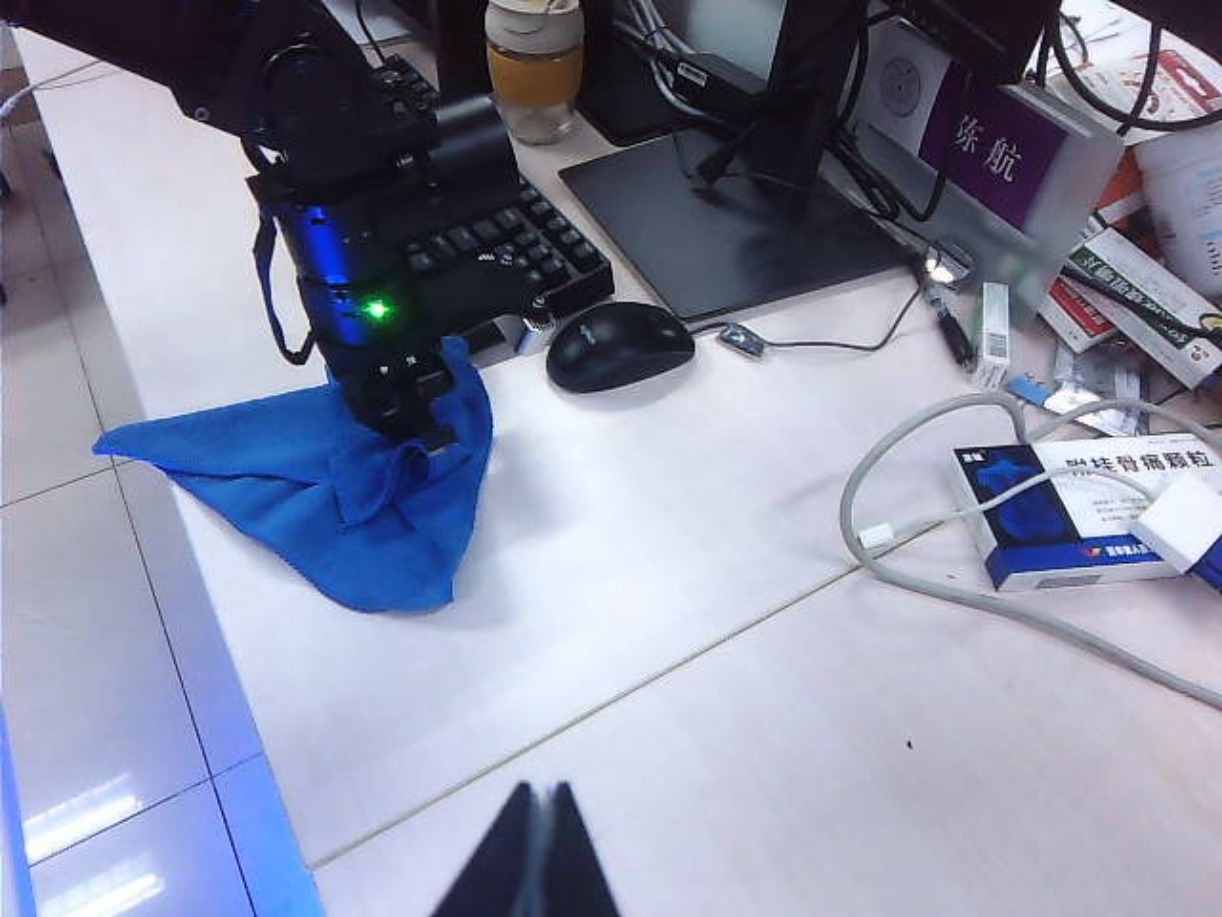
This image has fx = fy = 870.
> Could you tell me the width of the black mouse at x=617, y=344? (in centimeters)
approx. 5.8 centimeters
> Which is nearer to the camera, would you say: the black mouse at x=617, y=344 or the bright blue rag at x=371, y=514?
the bright blue rag
